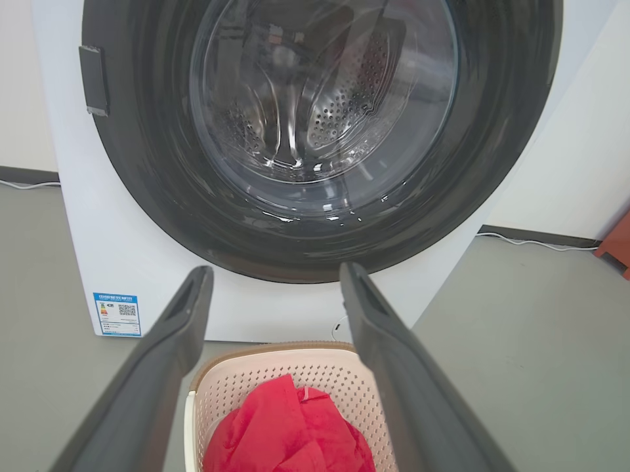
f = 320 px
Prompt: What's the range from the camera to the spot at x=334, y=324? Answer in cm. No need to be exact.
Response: about 60 cm

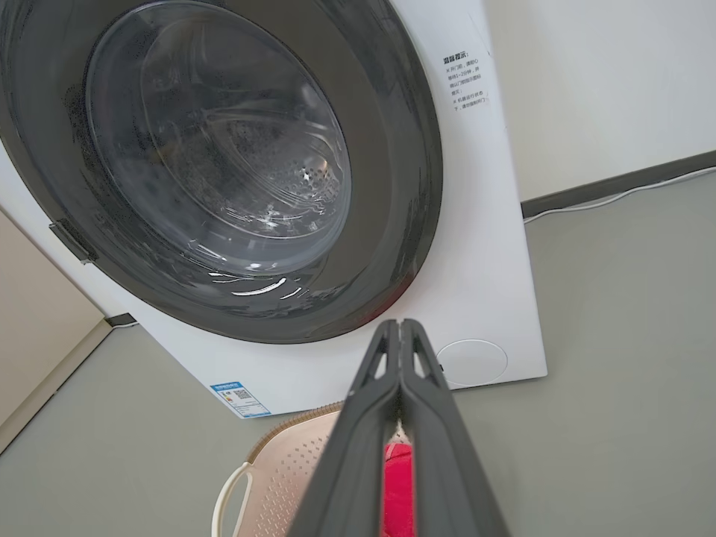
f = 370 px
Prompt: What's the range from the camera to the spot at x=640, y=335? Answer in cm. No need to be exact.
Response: about 53 cm

